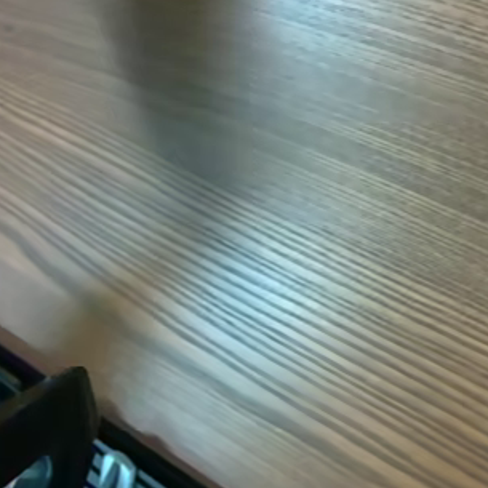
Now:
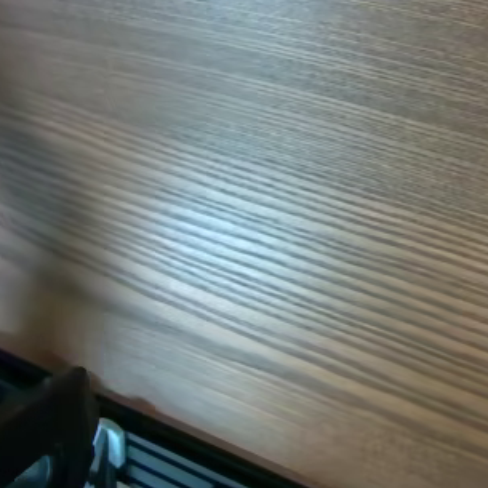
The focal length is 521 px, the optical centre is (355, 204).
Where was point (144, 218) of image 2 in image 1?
[197, 265]
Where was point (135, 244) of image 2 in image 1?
[182, 287]
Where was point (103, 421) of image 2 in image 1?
[116, 454]
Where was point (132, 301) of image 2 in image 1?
[167, 341]
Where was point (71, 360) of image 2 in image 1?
[95, 387]
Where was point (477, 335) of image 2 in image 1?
out of view
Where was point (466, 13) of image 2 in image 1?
out of view
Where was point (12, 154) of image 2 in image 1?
[82, 185]
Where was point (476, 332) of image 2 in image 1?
out of view
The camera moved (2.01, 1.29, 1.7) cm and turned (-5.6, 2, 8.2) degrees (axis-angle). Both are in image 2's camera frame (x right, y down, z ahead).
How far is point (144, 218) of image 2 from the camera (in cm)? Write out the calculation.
Same point in image 1: (197, 265)
Lens distortion: small
Corrected for the turn = (197, 265) rotated by (5.6, -2, -8.2) degrees = (185, 238)
Shift in x = 185 − 144 = 41 px
Pixels from centre = 185 − 355 = -170 px
Depth = (focal length × move right − pixels from centre × move ahead) / shift = (521 × 2.01 − (-170) × 1.7) / 41 = (1047.21 − (-289)) / 41 = 1336.21 / 41 = 32.6 cm
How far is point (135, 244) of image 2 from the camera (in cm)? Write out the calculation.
Same point in image 1: (182, 287)
Lens distortion: small
Corrected for the turn = (182, 287) rotated by (5.6, -2, -8.2) degrees = (174, 261)
Shift in x = 174 − 135 = 39 px
Pixels from centre = 174 − 355 = -181 px
Depth = (focal length × move right − pixels from centre × move ahead) / shift = (521 × 2.01 − (-181) × 1.7) / 39 = (1047.21 − (-307.7)) / 39 = 1354.91 / 39 = 34.7 cm
